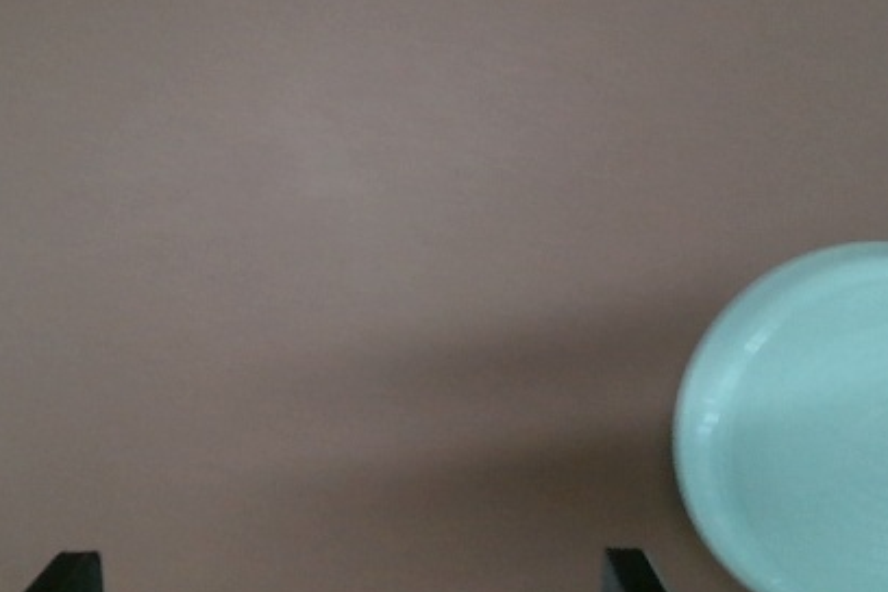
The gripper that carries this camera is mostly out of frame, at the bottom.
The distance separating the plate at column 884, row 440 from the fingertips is 295 mm.
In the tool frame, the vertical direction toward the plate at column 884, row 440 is down.
